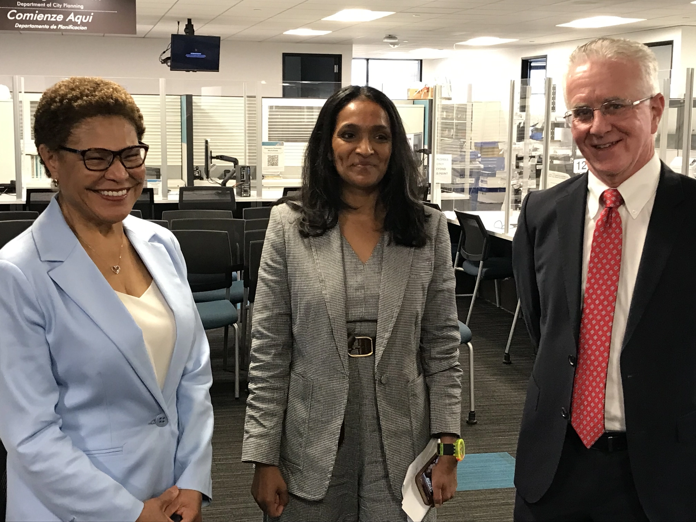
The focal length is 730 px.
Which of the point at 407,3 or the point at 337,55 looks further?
the point at 337,55

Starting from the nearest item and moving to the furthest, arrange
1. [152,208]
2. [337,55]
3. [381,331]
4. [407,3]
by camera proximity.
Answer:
[381,331]
[152,208]
[407,3]
[337,55]

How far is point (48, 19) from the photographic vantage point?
764 cm

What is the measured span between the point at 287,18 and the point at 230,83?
6.06 feet

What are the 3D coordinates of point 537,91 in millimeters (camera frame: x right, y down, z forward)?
(1497, -1343, 5754)

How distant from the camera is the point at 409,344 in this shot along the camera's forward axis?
1.63 m

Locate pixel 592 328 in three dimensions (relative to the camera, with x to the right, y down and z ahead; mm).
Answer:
(481, 134, 1435)

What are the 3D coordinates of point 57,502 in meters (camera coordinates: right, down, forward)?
(-0.50, 0.42, 1.26)

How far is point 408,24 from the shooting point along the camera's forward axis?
478 inches

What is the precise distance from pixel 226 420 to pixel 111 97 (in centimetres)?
294

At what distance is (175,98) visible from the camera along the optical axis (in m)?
8.26

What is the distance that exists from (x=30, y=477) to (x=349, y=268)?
0.76 meters

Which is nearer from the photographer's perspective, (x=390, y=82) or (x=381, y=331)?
(x=381, y=331)

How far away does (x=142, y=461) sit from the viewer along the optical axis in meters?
1.35

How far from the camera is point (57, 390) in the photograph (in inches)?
50.0

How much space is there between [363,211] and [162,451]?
0.69 m

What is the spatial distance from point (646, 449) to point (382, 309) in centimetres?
59

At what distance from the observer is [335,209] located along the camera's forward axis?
1.68 meters

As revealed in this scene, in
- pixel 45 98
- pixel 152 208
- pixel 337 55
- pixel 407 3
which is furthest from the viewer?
pixel 337 55

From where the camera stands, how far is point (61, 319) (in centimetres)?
128

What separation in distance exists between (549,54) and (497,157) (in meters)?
9.89

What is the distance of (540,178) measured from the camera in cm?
575
